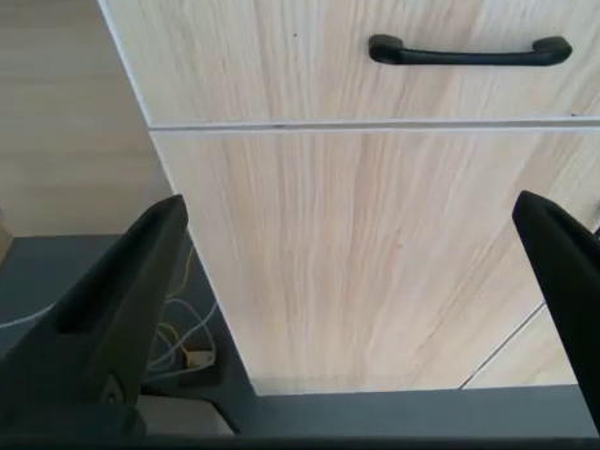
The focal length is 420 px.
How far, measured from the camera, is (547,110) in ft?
1.09

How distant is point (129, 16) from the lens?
10.31 inches

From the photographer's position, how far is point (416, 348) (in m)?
0.73

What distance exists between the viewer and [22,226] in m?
1.17

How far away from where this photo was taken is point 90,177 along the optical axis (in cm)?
102.8

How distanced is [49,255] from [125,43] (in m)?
1.07

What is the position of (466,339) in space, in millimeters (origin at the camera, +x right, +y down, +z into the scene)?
(283, 195, 701)

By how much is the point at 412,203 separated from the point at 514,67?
0.16 metres

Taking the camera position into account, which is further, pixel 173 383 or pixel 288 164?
pixel 173 383

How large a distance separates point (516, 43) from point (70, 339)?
0.34m

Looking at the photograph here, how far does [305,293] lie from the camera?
22.03 inches

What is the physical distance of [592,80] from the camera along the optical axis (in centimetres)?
31.9

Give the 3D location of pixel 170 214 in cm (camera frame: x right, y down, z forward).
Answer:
(-3.3, -0.3, 11.1)

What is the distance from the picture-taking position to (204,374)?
99.7 centimetres

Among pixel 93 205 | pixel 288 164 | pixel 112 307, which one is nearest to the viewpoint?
pixel 112 307

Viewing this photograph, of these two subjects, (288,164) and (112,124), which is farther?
(112,124)

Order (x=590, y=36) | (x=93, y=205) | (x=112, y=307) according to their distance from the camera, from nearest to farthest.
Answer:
(x=112, y=307)
(x=590, y=36)
(x=93, y=205)

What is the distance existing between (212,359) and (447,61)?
91.1 cm

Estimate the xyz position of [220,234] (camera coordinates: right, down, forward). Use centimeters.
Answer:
(-8.6, 0.9, 46.5)

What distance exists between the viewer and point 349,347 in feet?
2.37

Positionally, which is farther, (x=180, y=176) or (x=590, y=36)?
(x=180, y=176)

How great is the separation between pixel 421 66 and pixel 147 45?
0.628ft
